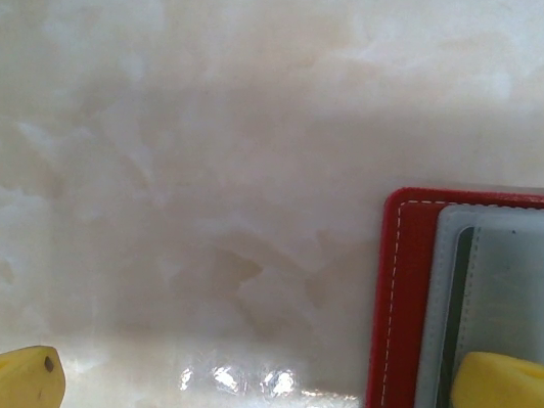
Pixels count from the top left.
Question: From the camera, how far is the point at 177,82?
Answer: About 3.9 in.

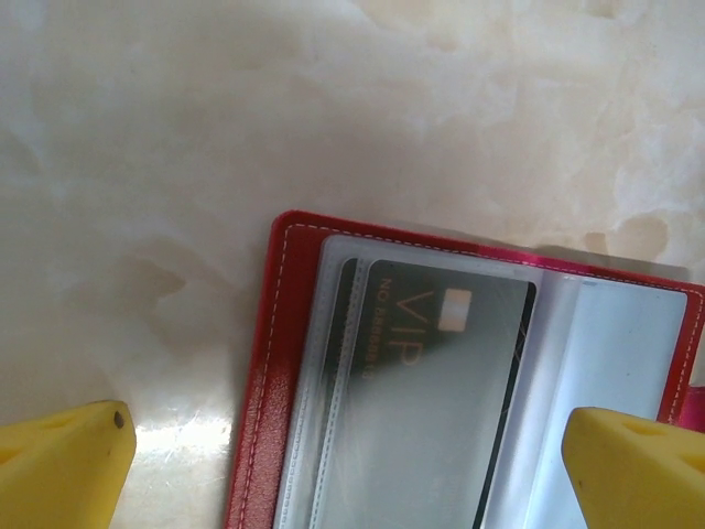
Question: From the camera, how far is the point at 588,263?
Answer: About 5.6 in.

